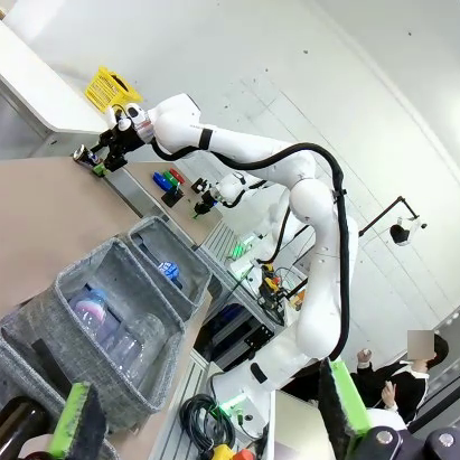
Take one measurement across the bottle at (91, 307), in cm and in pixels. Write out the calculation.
Physical size ≈ 5.6 cm
Opposite edges: (81, 297), (104, 320)
Size in the image = sqrt((104 - 81)^2 + (320 - 297)^2) = 33 px
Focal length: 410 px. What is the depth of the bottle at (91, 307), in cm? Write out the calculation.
Depth = focal length * physical size / size in the image = 410 * 5.6 / 33 = 69.6 cm
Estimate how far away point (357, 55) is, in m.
2.83
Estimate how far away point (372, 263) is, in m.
3.38
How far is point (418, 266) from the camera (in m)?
3.30
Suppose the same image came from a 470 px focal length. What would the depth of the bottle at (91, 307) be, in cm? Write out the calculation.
Depth = focal length * physical size / size in the image = 470 * 5.6 / 33 = 79.8 cm
